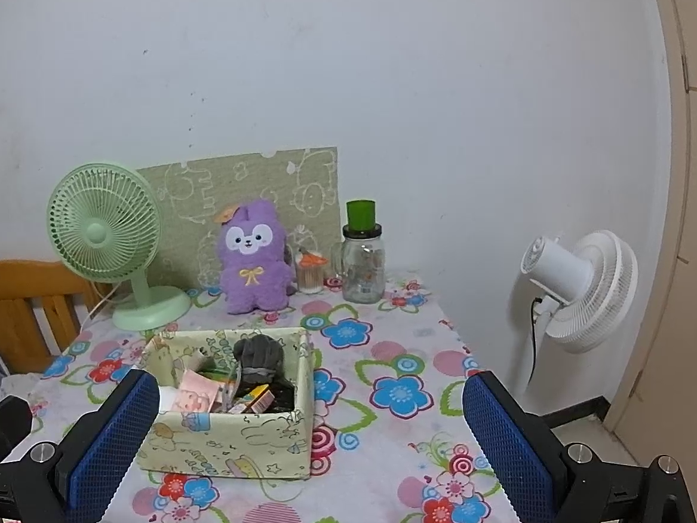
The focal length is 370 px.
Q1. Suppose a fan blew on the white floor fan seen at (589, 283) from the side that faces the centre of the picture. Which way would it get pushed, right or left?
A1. right

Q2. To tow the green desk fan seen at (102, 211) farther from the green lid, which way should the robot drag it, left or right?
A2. left

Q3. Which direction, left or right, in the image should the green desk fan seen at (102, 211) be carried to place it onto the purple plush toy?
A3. right

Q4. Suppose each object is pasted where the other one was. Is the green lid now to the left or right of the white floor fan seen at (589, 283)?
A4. right

